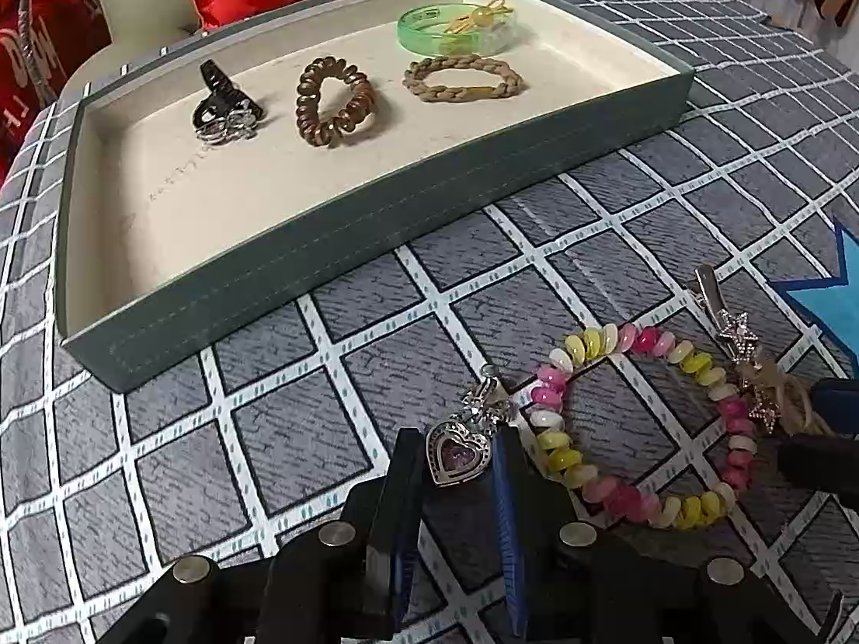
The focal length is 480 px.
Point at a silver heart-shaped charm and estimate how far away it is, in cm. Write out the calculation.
Position in the image: (456, 452)
Opposite edges: (450, 418), (465, 481)
Apparent span = √((465 − 450)² + (481 − 418)²) = 65 px
Actual span ≈ 1.8 cm
Distance = focal length × actual span ÷ apparent span = 480 × 1.8 ÷ 65 = 13.3 cm
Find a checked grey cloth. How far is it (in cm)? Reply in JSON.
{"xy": [67, 491], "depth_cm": 11.6}
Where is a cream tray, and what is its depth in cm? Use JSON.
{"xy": [180, 241], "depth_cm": 17.3}
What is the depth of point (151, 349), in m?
0.132
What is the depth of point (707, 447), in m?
0.128
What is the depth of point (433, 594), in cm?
10.7
